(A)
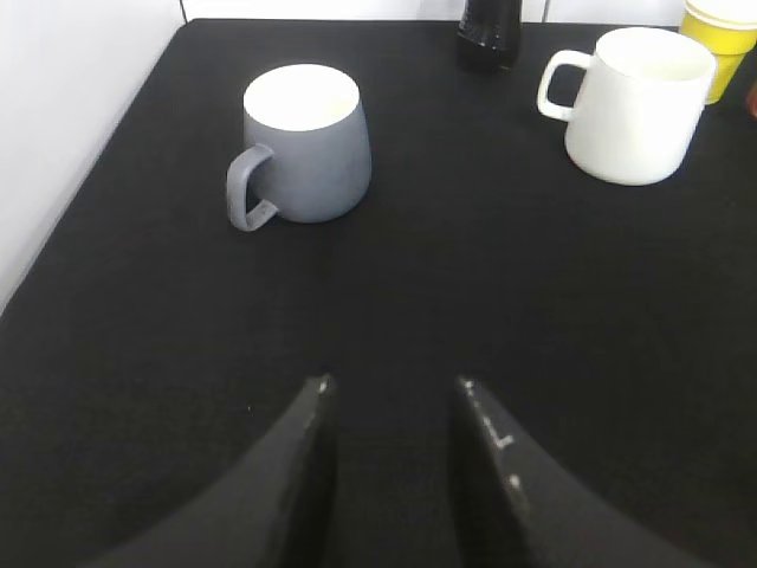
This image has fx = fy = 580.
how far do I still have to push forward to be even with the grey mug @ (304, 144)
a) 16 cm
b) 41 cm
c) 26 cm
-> c) 26 cm
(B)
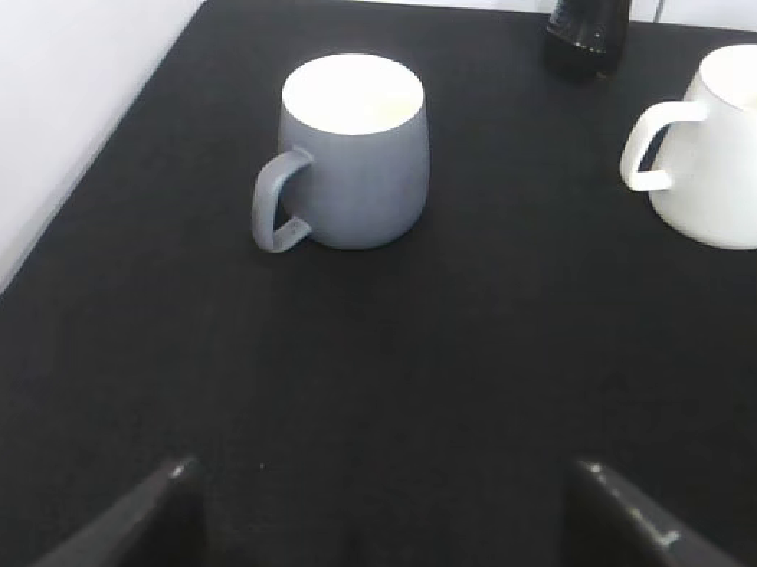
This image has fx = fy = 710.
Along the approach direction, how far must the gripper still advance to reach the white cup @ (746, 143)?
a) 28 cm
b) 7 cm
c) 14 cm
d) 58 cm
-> a) 28 cm
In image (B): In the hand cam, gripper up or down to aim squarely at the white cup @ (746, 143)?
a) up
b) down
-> a) up
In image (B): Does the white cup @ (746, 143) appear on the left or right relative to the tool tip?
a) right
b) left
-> a) right
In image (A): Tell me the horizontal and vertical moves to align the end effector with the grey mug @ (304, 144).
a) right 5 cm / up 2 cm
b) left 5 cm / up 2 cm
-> b) left 5 cm / up 2 cm
